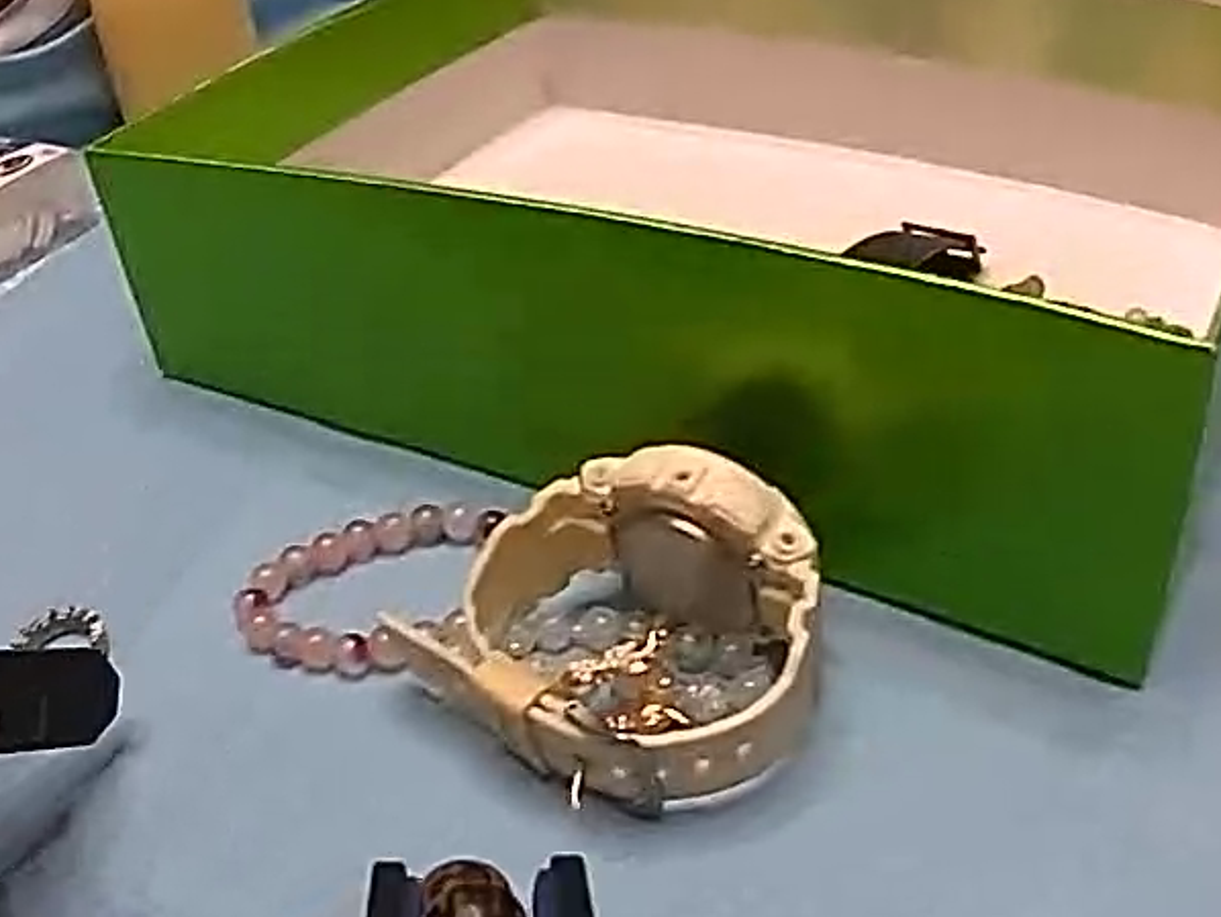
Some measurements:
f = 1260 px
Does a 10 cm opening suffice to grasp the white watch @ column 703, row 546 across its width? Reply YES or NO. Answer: YES.
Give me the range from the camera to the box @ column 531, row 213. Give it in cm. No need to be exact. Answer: ~23 cm.
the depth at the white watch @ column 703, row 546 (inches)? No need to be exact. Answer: ~9 in.
